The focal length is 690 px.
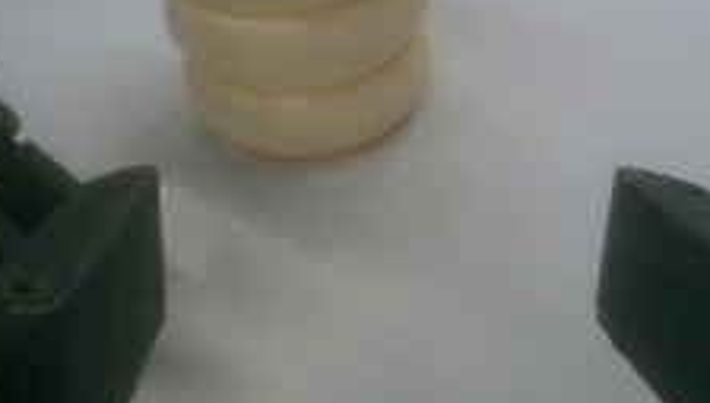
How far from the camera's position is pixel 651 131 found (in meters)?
0.28

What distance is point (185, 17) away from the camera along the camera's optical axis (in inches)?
9.41

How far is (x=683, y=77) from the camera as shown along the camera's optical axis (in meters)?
0.30

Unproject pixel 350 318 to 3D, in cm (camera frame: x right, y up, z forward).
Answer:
(-0.2, -3.7, 22.2)

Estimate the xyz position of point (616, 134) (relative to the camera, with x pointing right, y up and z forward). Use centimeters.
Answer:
(10.3, 2.7, 27.6)

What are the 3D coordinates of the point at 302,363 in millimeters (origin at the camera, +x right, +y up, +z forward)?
(-16, -49, 212)

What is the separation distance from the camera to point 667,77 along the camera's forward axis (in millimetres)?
300

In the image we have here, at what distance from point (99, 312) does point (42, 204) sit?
0.12m

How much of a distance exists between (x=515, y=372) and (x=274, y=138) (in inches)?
4.71

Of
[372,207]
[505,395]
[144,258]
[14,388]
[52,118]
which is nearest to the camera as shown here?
[14,388]

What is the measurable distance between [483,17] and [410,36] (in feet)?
0.32

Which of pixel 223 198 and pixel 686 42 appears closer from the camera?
pixel 223 198

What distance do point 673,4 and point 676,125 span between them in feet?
0.31

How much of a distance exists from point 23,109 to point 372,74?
0.17 metres

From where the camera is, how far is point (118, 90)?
0.32m

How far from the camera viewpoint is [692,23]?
32.7cm

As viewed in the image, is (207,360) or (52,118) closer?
(207,360)

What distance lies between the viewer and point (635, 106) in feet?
0.94

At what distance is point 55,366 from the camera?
0.220 feet

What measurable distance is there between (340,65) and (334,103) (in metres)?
0.02

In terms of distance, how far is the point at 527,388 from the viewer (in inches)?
8.01

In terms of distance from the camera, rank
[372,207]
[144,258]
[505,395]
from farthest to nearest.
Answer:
[372,207] > [505,395] > [144,258]

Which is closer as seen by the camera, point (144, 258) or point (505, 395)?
point (144, 258)
